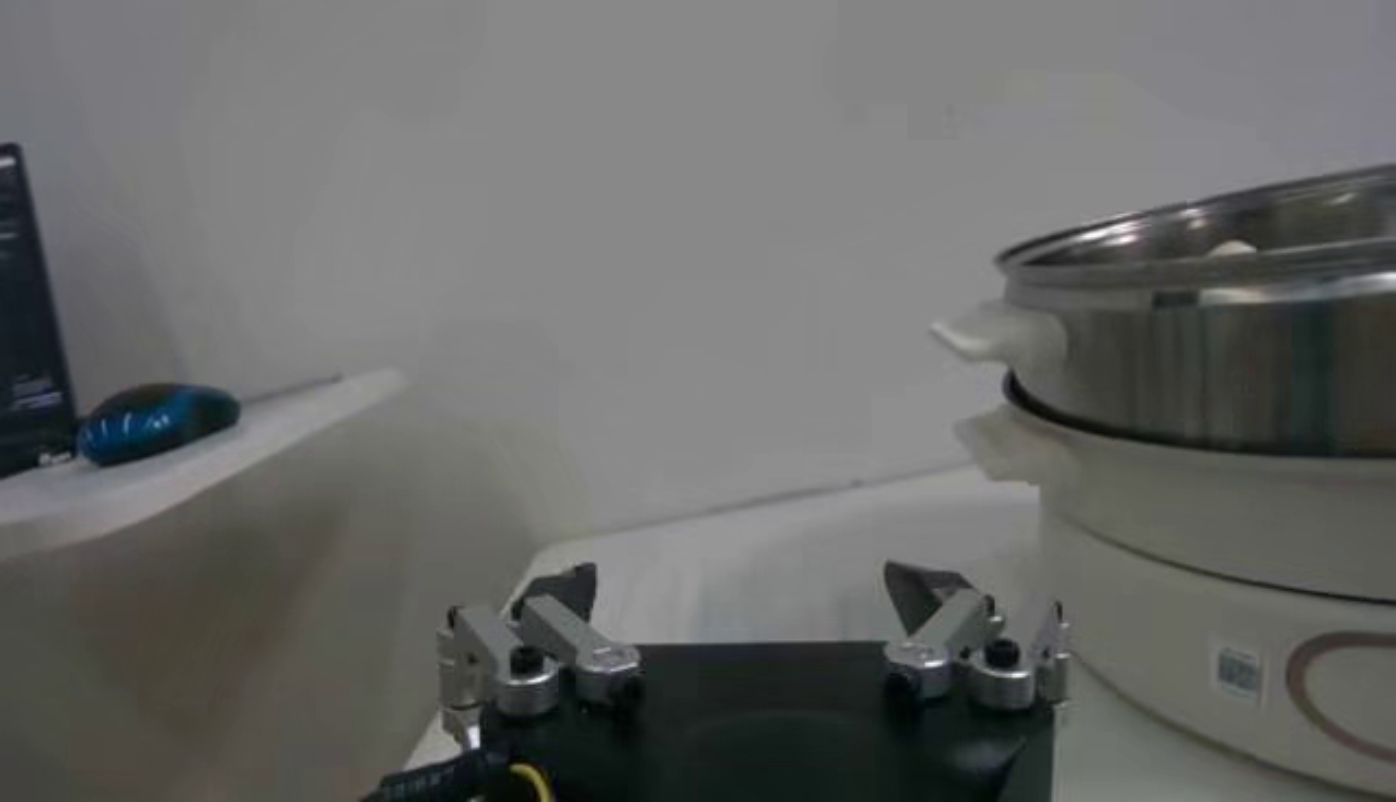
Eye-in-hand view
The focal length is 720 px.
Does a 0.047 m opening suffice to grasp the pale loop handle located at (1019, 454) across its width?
Yes
